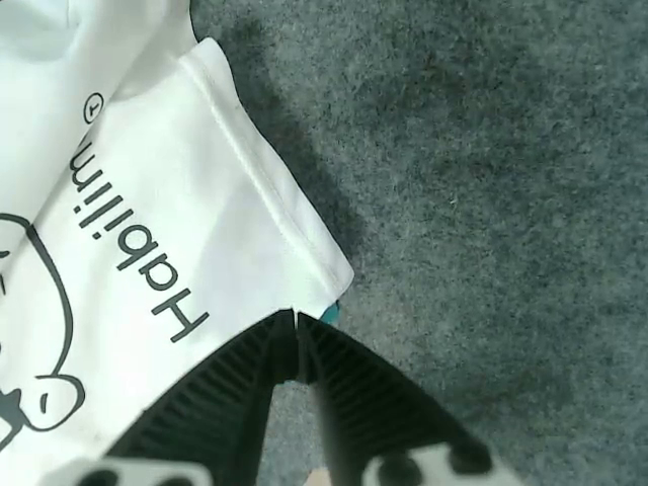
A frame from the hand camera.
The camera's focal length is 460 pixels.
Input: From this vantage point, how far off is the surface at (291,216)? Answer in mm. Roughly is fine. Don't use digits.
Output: one hundred ninety-four millimetres
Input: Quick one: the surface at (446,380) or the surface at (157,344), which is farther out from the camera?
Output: the surface at (446,380)
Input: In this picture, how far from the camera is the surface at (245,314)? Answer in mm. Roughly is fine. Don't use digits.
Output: one hundred ninety-three millimetres
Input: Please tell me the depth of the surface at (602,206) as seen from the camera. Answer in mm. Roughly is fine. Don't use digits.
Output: two hundred twenty-eight millimetres
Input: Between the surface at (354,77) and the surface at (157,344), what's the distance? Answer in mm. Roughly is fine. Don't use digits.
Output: one hundred fifty-one millimetres
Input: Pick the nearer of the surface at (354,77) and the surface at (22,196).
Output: the surface at (22,196)
